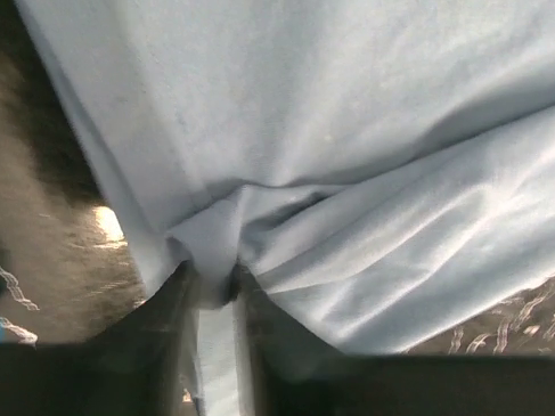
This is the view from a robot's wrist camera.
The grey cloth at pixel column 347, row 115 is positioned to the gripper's right.
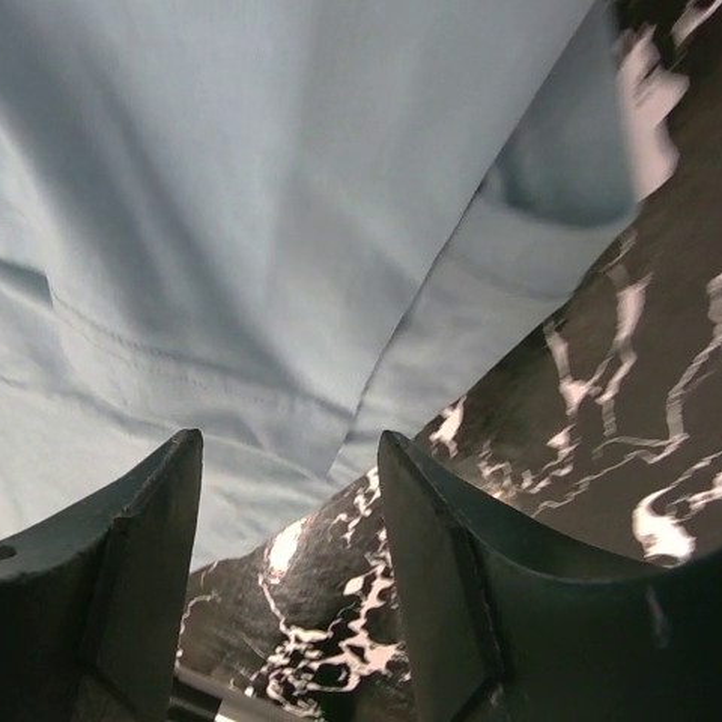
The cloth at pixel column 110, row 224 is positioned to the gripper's left.
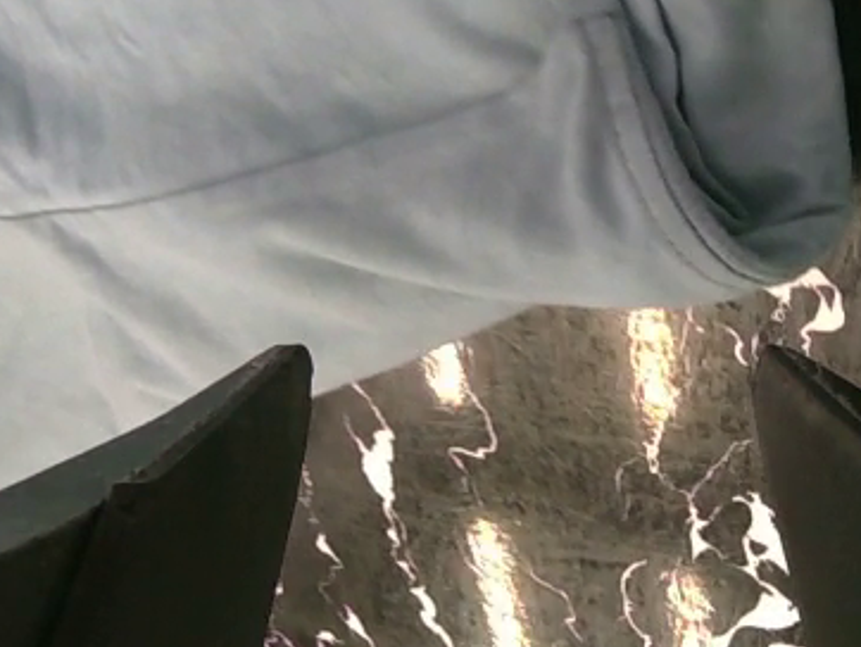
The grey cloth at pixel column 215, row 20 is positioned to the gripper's left.
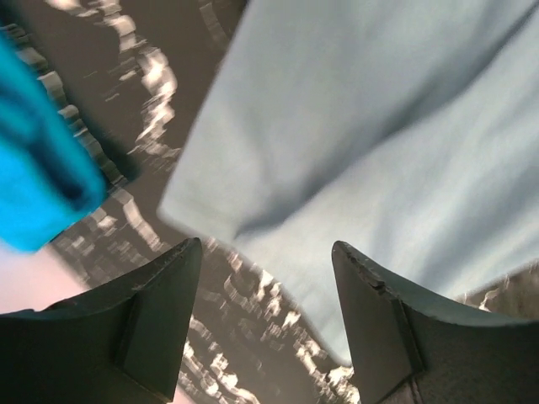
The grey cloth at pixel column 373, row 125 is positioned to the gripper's right.
